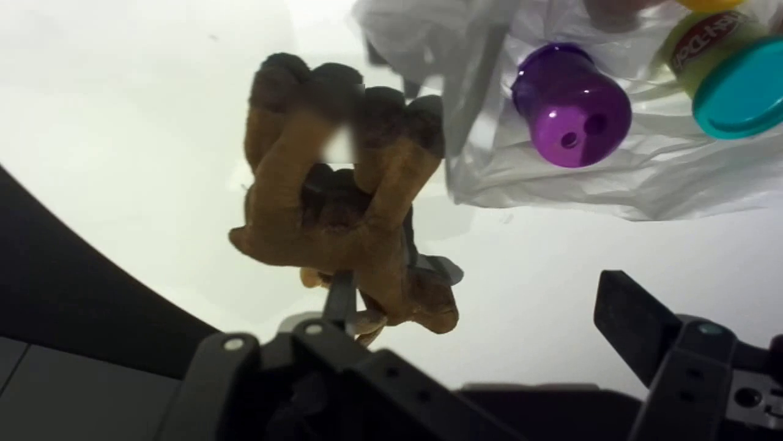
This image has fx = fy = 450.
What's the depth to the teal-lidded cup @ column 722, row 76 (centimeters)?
I'd estimate 20.3 centimeters.

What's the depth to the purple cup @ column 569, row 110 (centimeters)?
I'd estimate 20.8 centimeters.

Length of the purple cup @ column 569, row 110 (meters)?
It measures roughly 0.067 meters.

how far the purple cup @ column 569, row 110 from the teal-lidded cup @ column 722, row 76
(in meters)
Roughly 0.068 meters in a straight line.

